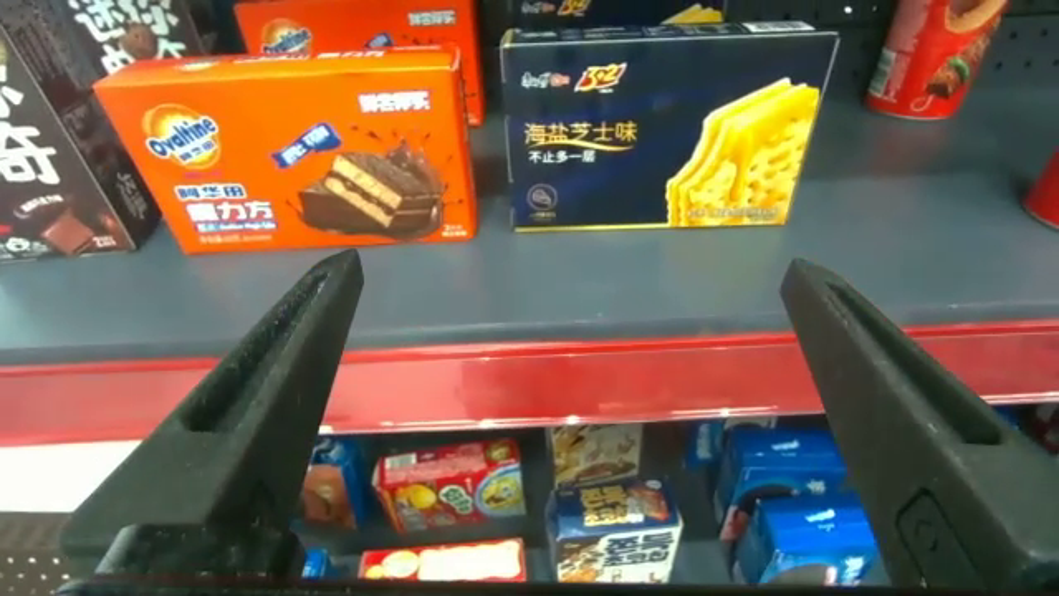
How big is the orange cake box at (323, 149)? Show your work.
Real size ≈ 17.4 cm
Endpoints: (135, 159), (467, 142)
Size in the image = √((467 − 135)² + (159 − 142)²) = 332 px
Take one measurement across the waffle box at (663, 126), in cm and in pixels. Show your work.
Real size ≈ 16.1 cm
Endpoints: (507, 131), (813, 122)
Size in the image = √((813 − 507)² + (131 − 122)²) = 306 px
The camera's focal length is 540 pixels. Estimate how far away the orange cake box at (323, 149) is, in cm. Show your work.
Depth = focal length × real size / size in the image = 540 × 17.4 / 332 = 28.3 cm
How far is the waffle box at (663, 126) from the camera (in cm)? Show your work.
Depth = focal length × real size / size in the image = 540 × 16.1 / 306 = 28.4 cm
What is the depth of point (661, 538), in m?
0.457
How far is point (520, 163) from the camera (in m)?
0.294
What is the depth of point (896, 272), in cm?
28.1
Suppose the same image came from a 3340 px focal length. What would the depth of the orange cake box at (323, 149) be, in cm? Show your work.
Depth = focal length × real size / size in the image = 3340 × 17.4 / 332 = 175.0 cm
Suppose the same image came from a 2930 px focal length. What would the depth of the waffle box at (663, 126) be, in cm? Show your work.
Depth = focal length × real size / size in the image = 2930 × 16.1 / 306 = 154.2 cm
